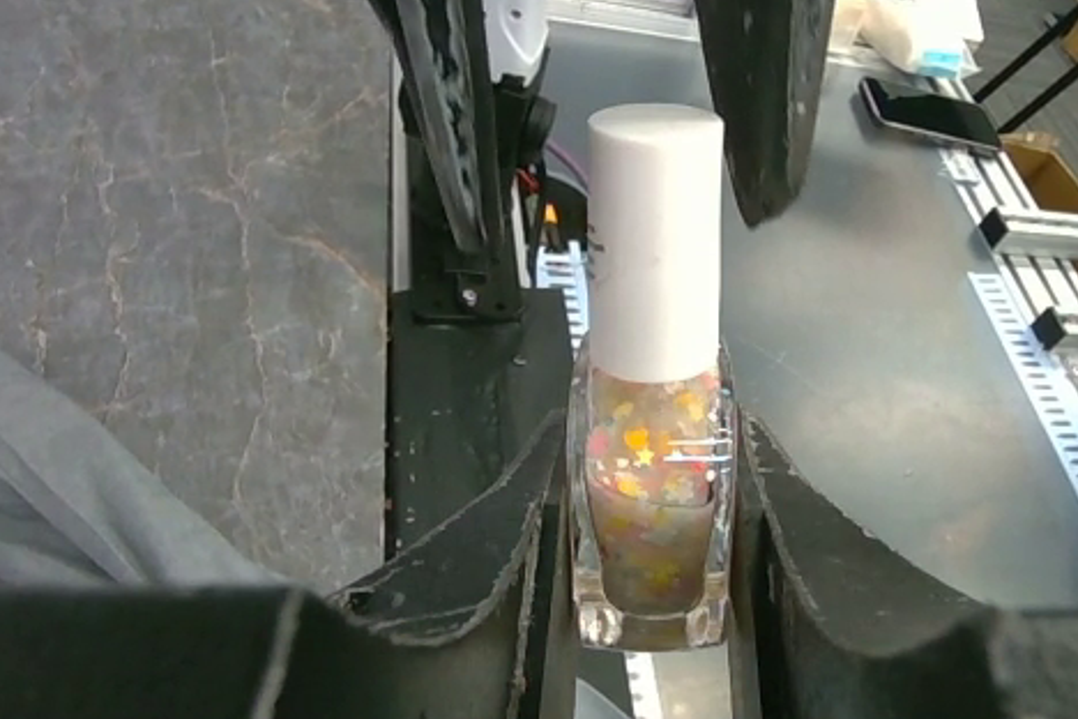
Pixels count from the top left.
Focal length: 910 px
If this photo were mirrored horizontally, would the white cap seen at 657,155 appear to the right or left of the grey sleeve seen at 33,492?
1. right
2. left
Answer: 2.
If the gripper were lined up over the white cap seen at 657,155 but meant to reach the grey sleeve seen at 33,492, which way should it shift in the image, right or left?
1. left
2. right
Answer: 1.
